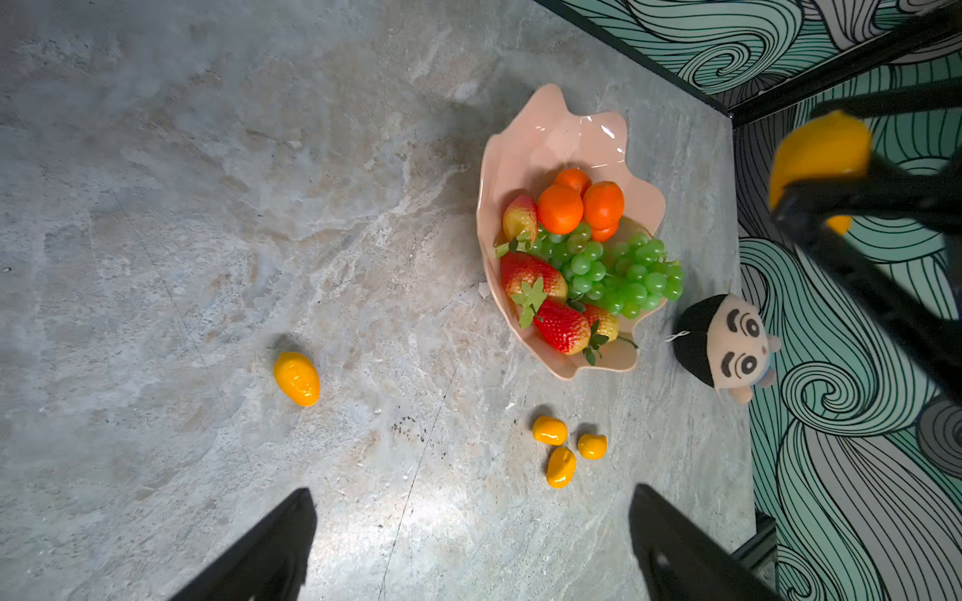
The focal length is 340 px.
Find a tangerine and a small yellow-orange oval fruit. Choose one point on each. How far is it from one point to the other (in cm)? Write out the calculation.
Tangerine: pixel (559, 201), depth ≈ 30.8 cm
Small yellow-orange oval fruit: pixel (295, 374), depth ≈ 22.4 cm
Gap in the image plane ≈ 23.7 cm
Depth gap = 30.8 − 22.4 = 8.4 cm
Distance = √(gap in the image plane² + depth gap²) = √(23.7² + 8.4²) = 25.1 cm
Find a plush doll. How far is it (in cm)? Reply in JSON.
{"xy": [723, 345], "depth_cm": 42.4}
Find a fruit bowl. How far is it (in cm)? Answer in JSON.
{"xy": [549, 140], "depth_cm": 33.3}
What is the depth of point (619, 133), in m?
0.348
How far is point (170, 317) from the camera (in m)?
0.211
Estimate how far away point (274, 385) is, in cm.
23.7
